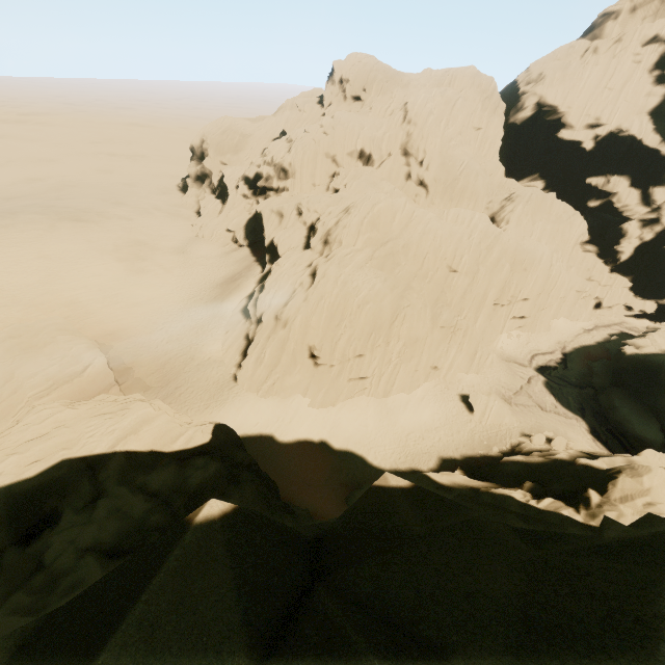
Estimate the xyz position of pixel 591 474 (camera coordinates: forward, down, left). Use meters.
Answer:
(20.84, 8.89, -16.25)

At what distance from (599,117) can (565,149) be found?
4983 millimetres

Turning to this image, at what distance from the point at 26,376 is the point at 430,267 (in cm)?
3822

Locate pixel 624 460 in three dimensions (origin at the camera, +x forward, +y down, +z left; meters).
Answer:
(23.36, 9.02, -20.55)

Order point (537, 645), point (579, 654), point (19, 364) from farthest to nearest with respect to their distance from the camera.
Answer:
point (19, 364) → point (537, 645) → point (579, 654)

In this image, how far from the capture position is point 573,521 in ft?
16.1

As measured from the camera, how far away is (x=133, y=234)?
50.9 m

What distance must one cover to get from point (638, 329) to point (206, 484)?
203ft

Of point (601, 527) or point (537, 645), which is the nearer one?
point (537, 645)

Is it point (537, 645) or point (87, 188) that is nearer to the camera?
point (537, 645)

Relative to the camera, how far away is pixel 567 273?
1844 inches

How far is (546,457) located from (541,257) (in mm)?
27443

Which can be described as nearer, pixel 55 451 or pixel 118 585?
pixel 118 585

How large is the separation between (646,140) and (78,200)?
9461 centimetres

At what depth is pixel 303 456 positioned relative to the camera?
91.6 feet

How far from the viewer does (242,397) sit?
29703 mm

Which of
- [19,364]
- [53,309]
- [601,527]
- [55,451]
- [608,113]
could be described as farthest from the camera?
[608,113]

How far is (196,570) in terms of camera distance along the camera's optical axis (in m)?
1.21

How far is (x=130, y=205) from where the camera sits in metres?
65.1

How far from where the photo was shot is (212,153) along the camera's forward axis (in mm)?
66812

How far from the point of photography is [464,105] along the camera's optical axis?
1997 inches

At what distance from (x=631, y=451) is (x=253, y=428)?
35.5m

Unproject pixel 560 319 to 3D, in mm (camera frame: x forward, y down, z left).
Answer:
(47562, -1858, -32625)
